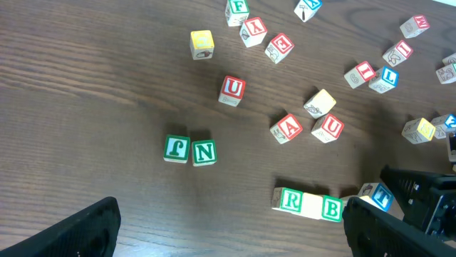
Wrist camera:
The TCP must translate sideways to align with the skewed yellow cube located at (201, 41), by four centimetres left.
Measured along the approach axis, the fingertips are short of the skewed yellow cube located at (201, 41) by twenty-nine centimetres.
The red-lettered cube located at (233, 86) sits twenty-five centimetres from the gripper's fingertips.
